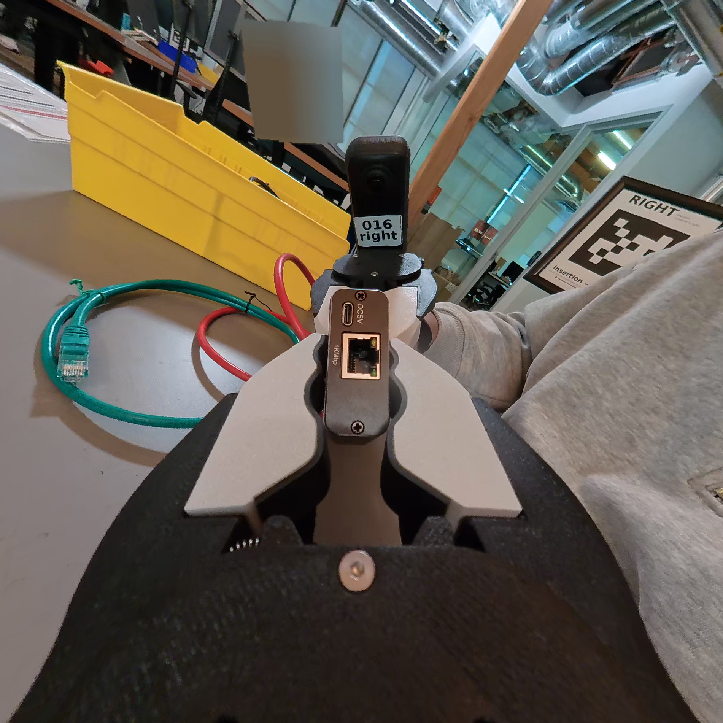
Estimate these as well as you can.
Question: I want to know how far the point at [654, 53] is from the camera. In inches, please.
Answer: approx. 100.7 inches

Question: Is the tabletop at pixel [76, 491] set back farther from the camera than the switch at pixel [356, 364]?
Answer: yep

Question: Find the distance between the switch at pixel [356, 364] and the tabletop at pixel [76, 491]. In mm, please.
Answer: approx. 138 millimetres

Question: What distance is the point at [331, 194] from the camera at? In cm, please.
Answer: approx. 171.9 centimetres

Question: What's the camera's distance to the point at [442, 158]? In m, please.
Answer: approx. 2.498 metres

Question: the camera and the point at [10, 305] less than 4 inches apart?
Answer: nope

